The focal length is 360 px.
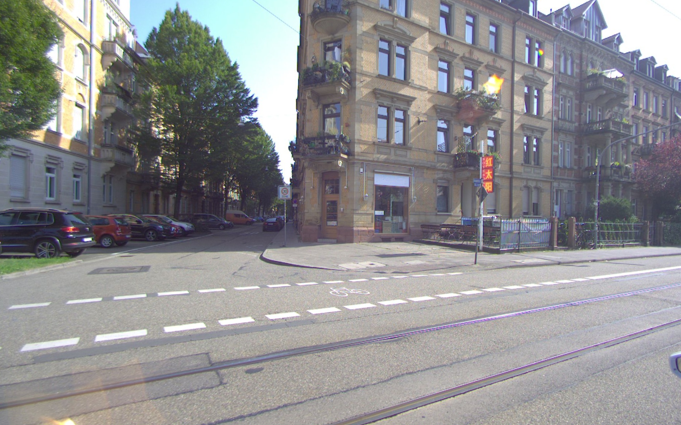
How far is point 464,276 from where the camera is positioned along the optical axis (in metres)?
9.30

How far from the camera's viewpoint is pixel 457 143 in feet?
73.9

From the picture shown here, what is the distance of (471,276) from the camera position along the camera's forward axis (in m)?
9.42

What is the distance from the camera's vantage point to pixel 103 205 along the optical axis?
26900 mm

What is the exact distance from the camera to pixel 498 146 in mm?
25038

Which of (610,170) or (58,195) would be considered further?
(610,170)

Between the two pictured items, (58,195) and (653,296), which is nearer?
(653,296)

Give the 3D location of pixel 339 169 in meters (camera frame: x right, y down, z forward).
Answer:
(-0.04, -2.23, 19.21)

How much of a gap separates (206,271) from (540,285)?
815cm

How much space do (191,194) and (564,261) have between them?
48015 mm

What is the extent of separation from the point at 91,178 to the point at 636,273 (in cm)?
3034

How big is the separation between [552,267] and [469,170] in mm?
13006

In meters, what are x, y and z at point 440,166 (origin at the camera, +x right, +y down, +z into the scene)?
(6.22, -2.74, 22.06)

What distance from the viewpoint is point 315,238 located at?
1959 cm

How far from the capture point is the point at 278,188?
59.5ft

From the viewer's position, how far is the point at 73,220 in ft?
40.3

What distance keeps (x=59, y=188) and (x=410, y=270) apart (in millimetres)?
22569

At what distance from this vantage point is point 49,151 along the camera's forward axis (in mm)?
21012

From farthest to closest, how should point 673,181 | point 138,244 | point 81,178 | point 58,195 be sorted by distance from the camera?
point 673,181, point 81,178, point 58,195, point 138,244

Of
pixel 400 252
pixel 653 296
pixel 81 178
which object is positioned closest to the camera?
pixel 653 296

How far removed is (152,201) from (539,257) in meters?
36.2

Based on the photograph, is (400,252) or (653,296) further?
(400,252)

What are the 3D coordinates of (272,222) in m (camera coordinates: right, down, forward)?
(-7.20, 0.99, 37.71)
